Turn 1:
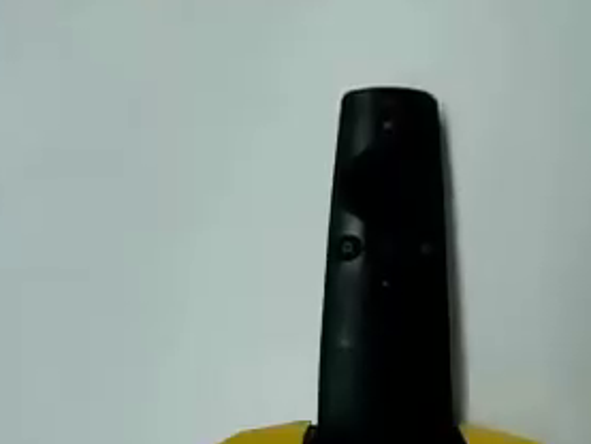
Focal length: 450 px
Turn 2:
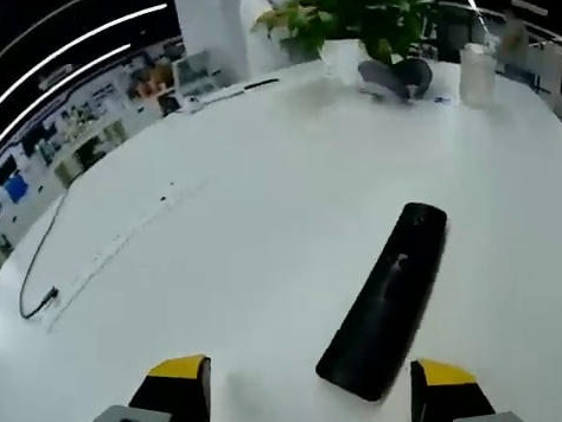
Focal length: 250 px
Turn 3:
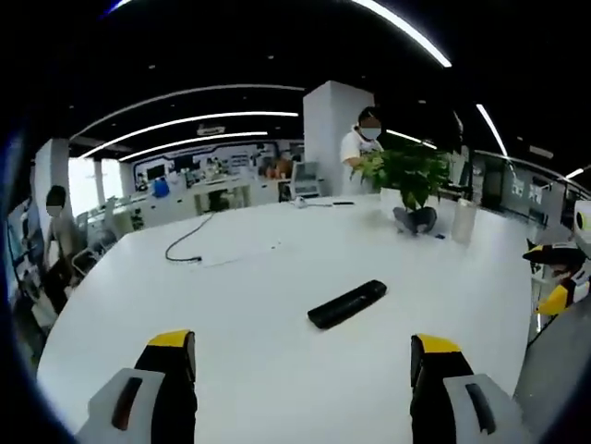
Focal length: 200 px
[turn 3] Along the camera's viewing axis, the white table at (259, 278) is 388 millimeters out.
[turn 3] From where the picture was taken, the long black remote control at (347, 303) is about 288 millimeters away.
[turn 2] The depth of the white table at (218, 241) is 223 millimeters.
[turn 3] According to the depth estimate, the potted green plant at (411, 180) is 597 millimeters from the camera.
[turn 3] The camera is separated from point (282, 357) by 213 millimeters.
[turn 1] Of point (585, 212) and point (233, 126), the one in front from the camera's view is point (585, 212).
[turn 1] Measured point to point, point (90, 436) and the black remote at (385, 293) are 143 millimeters apart.
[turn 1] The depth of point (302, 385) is 148 millimeters.
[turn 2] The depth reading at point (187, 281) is 195 millimeters.
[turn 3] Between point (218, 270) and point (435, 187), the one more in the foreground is point (218, 270).
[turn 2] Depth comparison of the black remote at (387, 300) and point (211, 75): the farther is point (211, 75).
